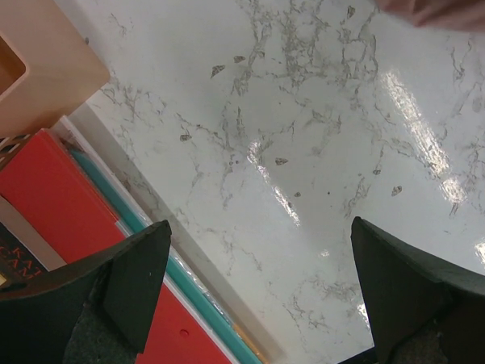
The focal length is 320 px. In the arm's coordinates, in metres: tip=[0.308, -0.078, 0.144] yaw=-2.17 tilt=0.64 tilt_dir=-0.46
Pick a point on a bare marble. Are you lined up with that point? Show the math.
Bare marble: pixel (273, 117)
Where the gripper would land if it went straight down: (276, 171)
Offset right in the image: about -0.003 m
Offset up in the image: about 0.047 m
Image right, in the arm's axes = (cos(yaw), sin(yaw)) = (cos(-2.17), sin(-2.17)) = (-0.564, -0.826)
Image up, in the arm's axes = (-sin(yaw), cos(yaw)) = (0.826, -0.564)
Move = offset right * image right + offset up * image up = -0.003 * (-0.564, -0.826) + 0.047 * (0.826, -0.564) = (0.041, -0.024) m
New position = tip + move = (0.308, -0.078) + (0.041, -0.024) = (0.349, -0.102) m
Distance to move = sqrt(0.041^2 + (-0.024)^2) = 0.048 m
Lined up (within 0.02 m)? 0.048 >= 0.02, so no
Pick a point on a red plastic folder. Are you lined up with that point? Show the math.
Red plastic folder: pixel (43, 184)
Where the gripper would land if it went straight down: (276, 171)
Offset right in the image: about -0.181 m
Offset up in the image: about -0.003 m
Image right, in the arm's axes = (cos(yaw), sin(yaw)) = (cos(-2.17), sin(-2.17)) = (-0.564, -0.826)
Image up, in the arm's axes = (-sin(yaw), cos(yaw)) = (0.826, -0.564)
Move = offset right * image right + offset up * image up = -0.181 * (-0.564, -0.826) + (-0.003) * (0.826, -0.564) = (0.100, 0.151) m
New position = tip + move = (0.308, -0.078) + (0.100, 0.151) = (0.408, 0.073) m
Distance to move = sqrt(0.100^2 + 0.151^2) = 0.181 m
Lined up (within 0.02 m)? 0.181 >= 0.02, so no
